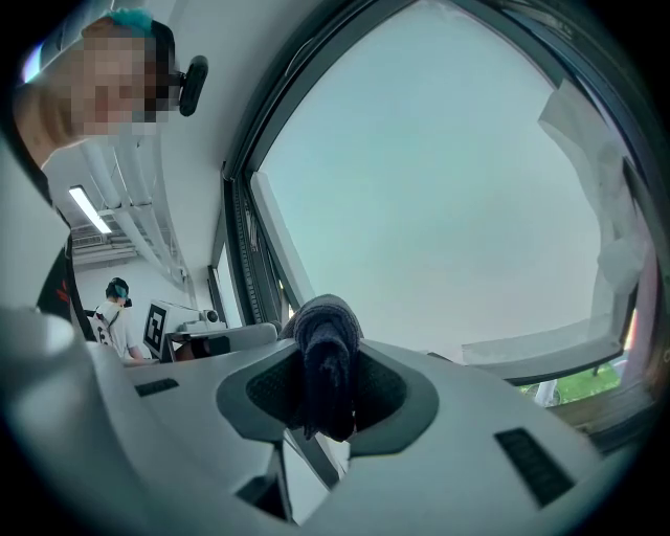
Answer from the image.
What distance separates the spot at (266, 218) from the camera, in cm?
51.6 cm.
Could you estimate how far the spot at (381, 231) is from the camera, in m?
0.298 m.
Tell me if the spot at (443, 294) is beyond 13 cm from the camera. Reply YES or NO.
YES.
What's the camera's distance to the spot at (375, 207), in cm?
29.1 cm.
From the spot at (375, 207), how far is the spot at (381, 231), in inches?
1.9 in.
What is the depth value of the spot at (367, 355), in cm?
7.8 cm.
